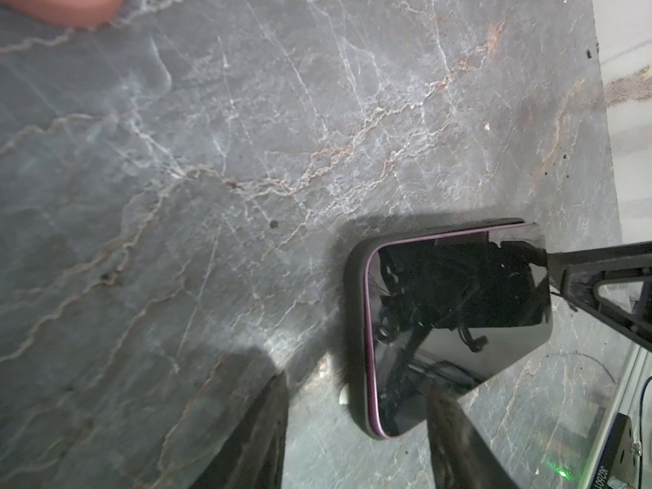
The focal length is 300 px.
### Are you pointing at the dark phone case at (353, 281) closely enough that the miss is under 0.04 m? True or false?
true

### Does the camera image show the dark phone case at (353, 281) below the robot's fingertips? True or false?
false

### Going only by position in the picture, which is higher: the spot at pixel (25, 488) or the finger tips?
the finger tips

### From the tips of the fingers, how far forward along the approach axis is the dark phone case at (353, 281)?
1.2 in

